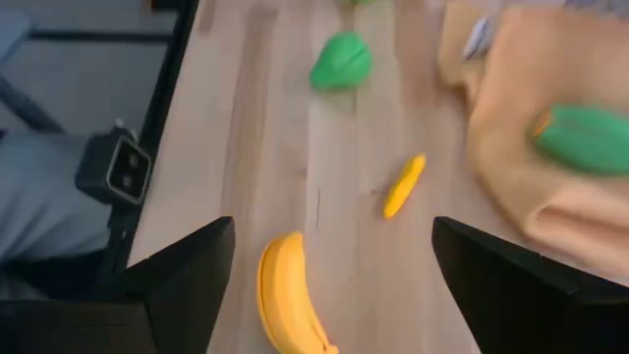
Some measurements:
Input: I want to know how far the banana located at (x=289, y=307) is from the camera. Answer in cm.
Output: 21.3 cm
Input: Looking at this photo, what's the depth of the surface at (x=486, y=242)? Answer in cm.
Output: 8.6 cm
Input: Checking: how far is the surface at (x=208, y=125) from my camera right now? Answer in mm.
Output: 312 mm
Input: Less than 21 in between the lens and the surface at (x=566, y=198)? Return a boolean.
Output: true
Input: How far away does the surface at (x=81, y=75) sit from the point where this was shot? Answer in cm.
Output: 138.6 cm
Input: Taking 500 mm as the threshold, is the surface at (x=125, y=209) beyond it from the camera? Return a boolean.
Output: false
